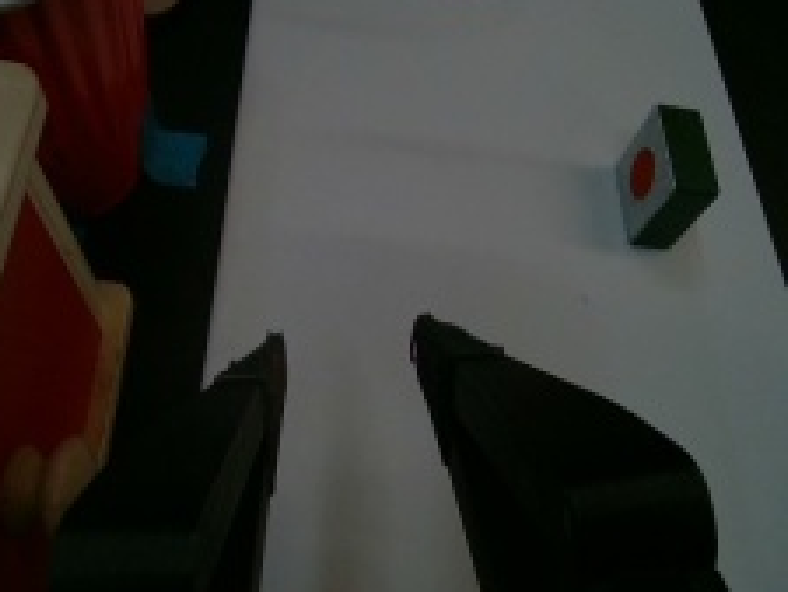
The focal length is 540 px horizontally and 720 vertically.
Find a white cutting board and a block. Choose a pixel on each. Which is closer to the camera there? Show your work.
White cutting board: pixel (404, 148), depth ≈ 25.7 cm
Block: pixel (663, 176), depth ≈ 22.6 cm
Depths: 22.6 < 25.7
Answer: block
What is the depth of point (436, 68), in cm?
27.7
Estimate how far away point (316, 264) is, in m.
0.232
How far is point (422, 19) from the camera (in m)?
0.289
